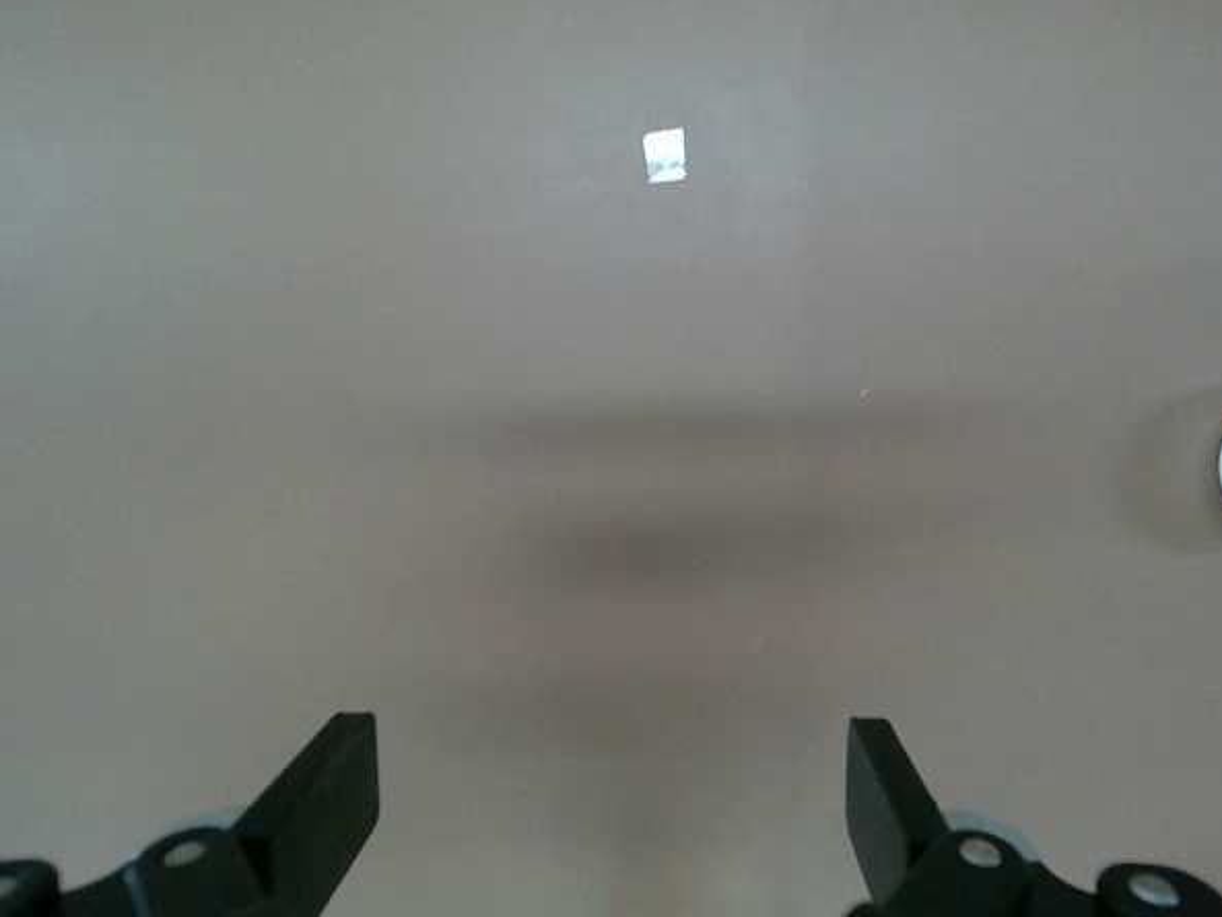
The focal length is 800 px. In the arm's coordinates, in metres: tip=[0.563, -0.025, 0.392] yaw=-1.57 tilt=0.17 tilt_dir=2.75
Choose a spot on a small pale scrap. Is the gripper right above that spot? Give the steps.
Small pale scrap: at (666, 145)
Where the gripper would land: (688, 379)
Offset right in the picture ≈ -0.013 m
Offset up in the picture ≈ 0.153 m
Picture right, in the arm's axes = (cos(yaw), sin(yaw)) = (cos(-1.57), sin(-1.57)) = (0.001, -1.000)
Picture up, in the arm's axes = (-sin(yaw), cos(yaw)) = (1.000, 0.001)
Move = offset right × picture right + offset up × picture up = -0.013 × (0.001, -1.000) + 0.153 × (1.000, 0.001) = (0.153, 0.013) m
Goal = tip + move = (0.563, -0.025) + (0.153, 0.013) = (0.716, -0.012) m
Length of the move = √(0.153² + 0.013²) = 0.154 m
Lined up (within 0.02 m)? 0.154 ≥ 0.02, so no
